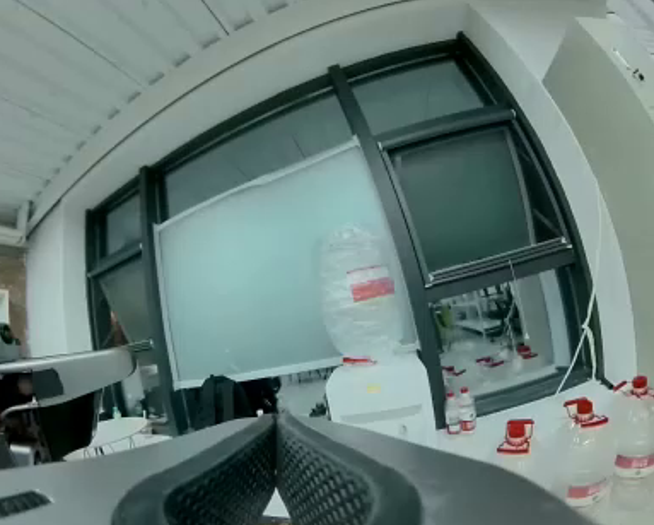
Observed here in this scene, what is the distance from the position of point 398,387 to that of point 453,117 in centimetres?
165.9

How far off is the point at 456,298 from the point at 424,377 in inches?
36.49

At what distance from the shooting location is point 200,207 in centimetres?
194.4

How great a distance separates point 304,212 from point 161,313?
1466 millimetres

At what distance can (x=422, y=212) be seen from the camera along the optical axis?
157.7 centimetres

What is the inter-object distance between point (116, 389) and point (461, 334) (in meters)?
3.145

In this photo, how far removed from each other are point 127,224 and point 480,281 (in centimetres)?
306.5

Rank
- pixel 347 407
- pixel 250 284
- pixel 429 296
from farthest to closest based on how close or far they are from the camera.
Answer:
pixel 250 284
pixel 429 296
pixel 347 407

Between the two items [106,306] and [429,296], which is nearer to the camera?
[429,296]

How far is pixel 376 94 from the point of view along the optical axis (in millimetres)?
1751

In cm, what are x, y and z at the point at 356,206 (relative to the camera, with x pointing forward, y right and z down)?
(165.6, 18.8, -35.7)

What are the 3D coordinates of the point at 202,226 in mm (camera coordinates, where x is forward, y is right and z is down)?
(1922, -994, -305)

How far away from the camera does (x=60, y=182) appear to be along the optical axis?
1992 mm

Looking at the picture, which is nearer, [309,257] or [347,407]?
[347,407]

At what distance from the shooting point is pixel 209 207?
76.11 inches

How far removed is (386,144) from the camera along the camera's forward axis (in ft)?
5.336

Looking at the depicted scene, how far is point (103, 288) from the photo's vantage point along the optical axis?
2.129 meters

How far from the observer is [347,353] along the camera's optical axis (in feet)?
2.892

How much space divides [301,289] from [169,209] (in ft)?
5.011

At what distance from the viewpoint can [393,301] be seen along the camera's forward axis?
2.907 ft

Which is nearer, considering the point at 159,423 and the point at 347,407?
the point at 347,407

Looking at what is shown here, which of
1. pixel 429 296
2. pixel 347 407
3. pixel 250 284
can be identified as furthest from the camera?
pixel 250 284

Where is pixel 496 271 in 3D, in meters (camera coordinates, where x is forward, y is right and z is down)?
(1.380, 0.953, 0.035)
